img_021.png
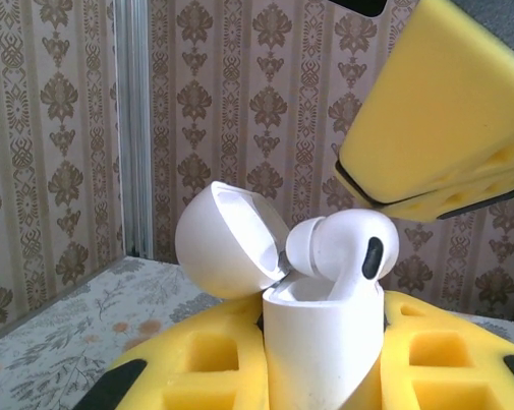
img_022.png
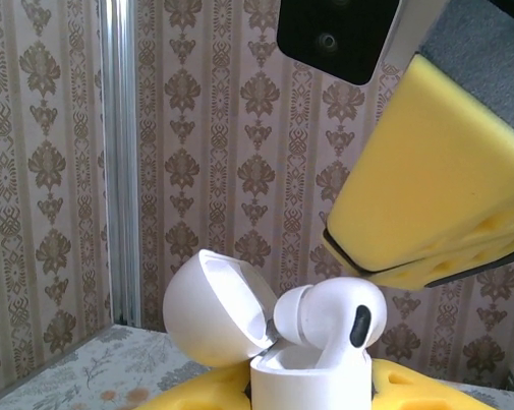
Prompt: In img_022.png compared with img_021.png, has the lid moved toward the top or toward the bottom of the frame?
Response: toward the bottom

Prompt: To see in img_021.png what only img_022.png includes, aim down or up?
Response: up

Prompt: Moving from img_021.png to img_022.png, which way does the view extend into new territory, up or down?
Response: up

